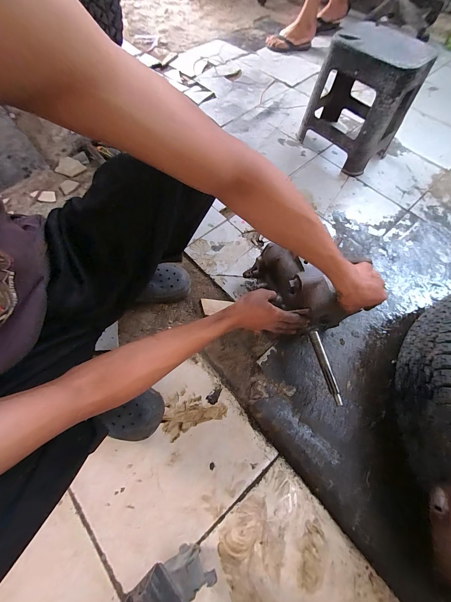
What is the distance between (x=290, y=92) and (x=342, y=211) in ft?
2.396

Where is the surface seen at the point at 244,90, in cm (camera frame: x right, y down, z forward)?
(9.2, -101.7, 110.8)

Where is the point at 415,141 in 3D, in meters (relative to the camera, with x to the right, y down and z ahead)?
(0.790, -0.661, 0.952)

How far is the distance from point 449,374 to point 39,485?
0.690 meters

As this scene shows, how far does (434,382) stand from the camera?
1.481ft

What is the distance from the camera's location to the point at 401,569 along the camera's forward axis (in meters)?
0.455

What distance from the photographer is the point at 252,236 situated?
0.767 metres

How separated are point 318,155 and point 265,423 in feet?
3.256

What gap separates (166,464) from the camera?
0.518m

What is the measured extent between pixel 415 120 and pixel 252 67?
2.692 ft

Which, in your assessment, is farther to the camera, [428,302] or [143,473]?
[428,302]

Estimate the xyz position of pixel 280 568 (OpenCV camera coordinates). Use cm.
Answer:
(10.9, 53.1, 45.6)

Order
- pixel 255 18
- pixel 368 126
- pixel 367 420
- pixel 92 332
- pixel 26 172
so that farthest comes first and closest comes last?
pixel 255 18
pixel 26 172
pixel 368 126
pixel 367 420
pixel 92 332

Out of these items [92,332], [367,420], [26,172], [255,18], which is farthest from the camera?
[255,18]

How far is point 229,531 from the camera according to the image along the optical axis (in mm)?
475

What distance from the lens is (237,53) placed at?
123.9 cm

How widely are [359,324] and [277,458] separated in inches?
15.99

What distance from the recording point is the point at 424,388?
467 mm

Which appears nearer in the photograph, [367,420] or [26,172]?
[367,420]

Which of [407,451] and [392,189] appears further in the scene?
[392,189]

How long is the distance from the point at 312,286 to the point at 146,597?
55.1cm

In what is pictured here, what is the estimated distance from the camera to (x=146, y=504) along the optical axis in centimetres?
49.3

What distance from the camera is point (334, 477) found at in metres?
0.489
